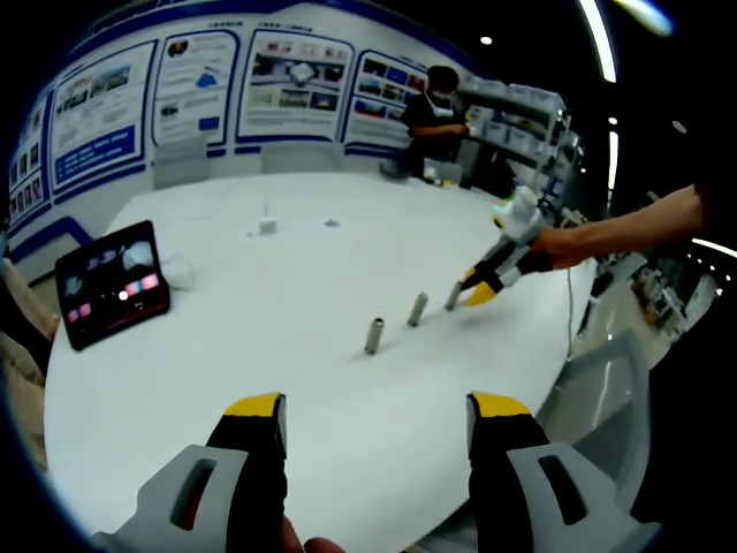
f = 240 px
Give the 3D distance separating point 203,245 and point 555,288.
About 95 centimetres apart.
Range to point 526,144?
It's 183 centimetres away.
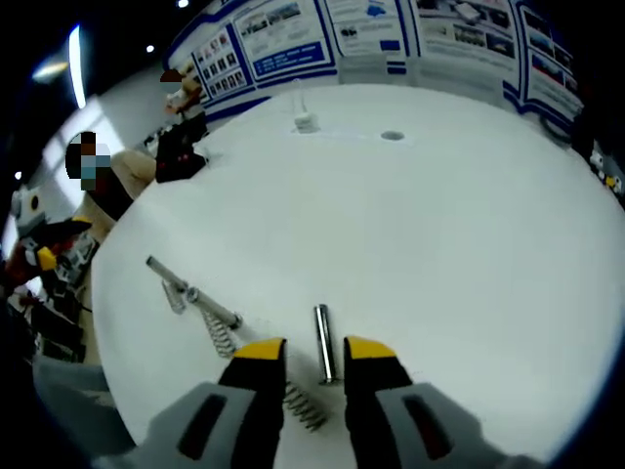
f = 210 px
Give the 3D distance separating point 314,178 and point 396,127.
About 22 centimetres apart.
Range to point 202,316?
It's 17 centimetres away.
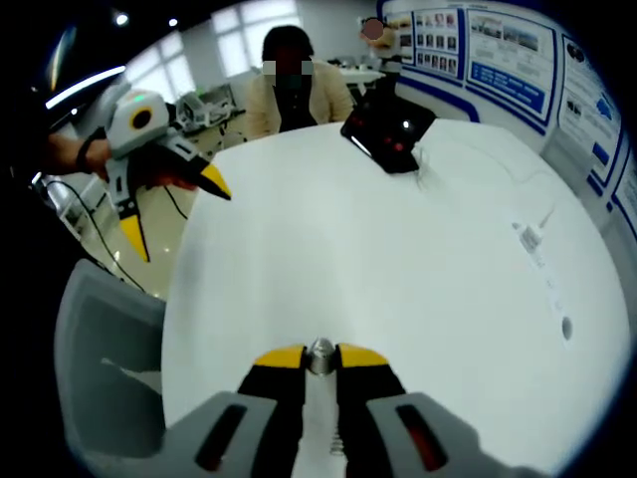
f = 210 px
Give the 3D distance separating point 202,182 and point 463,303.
About 33 centimetres apart.
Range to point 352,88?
It's 148 centimetres away.
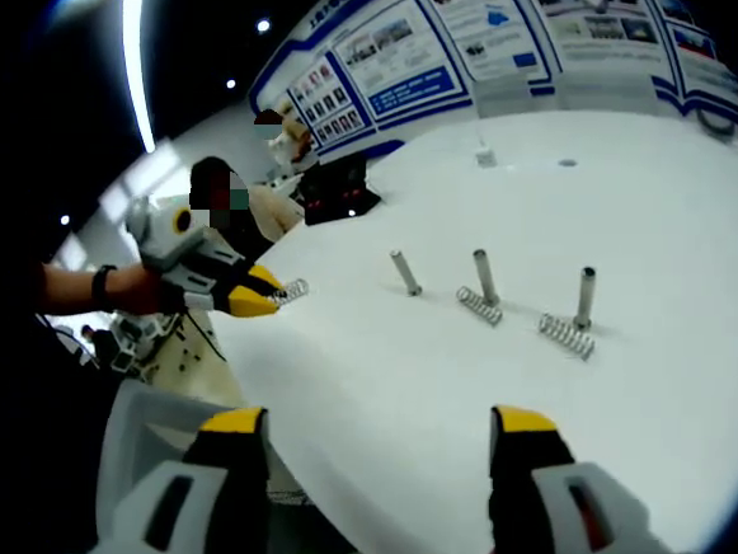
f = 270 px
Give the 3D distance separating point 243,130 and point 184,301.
About 481 centimetres apart.
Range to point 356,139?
It's 302 centimetres away.
